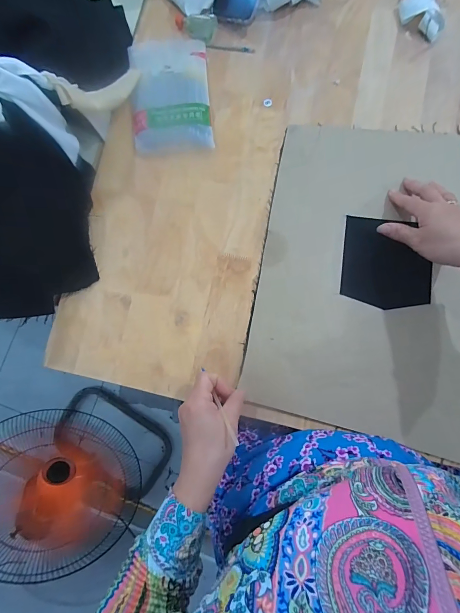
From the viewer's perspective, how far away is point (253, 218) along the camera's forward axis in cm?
44.0

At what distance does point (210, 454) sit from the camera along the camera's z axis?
318mm

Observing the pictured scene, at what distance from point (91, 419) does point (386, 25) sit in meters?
1.251

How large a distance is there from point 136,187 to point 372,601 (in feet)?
1.604

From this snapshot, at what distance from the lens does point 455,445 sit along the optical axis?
1.257ft

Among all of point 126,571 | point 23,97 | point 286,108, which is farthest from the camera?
point 286,108

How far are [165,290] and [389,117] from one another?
40.5 cm

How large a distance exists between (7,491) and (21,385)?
399 millimetres

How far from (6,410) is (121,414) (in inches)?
18.01

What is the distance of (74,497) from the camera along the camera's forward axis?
2.559 feet

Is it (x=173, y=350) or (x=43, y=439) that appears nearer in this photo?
(x=173, y=350)

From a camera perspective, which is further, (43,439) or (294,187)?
(43,439)

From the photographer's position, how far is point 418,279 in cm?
41.2

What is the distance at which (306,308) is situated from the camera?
0.407m

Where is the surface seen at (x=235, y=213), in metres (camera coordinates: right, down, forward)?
(0.007, -0.133, 0.443)

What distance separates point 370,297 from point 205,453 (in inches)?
11.11

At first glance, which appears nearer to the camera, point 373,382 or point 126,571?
point 126,571

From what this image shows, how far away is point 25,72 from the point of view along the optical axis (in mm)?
355

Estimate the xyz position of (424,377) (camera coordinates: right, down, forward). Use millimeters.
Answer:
(250, 91, 399)

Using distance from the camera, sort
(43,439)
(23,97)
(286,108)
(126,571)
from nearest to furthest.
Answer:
(126,571) < (23,97) < (286,108) < (43,439)

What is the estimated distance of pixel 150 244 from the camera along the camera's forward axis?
444 millimetres

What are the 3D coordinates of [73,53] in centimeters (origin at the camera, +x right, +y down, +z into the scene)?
(-22.8, -36.9, 45.3)

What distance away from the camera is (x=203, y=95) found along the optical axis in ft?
1.499
